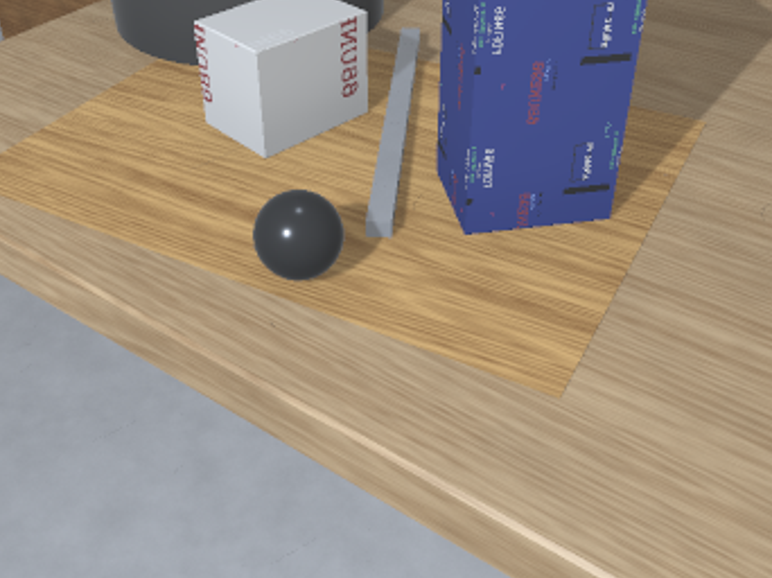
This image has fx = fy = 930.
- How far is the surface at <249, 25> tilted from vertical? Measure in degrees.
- Approx. 90°.
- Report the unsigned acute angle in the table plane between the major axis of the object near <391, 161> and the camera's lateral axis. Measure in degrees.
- Approx. 85°.
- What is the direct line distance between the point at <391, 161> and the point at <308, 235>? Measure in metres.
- Approx. 0.10 m.
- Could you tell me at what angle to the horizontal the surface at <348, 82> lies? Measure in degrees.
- Approx. 90°.
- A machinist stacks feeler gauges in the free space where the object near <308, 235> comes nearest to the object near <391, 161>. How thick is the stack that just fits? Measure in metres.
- Approx. 0.02 m.
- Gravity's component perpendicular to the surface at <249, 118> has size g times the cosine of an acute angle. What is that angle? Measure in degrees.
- Approx. 90°.
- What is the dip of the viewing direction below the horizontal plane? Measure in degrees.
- Approx. 39°.
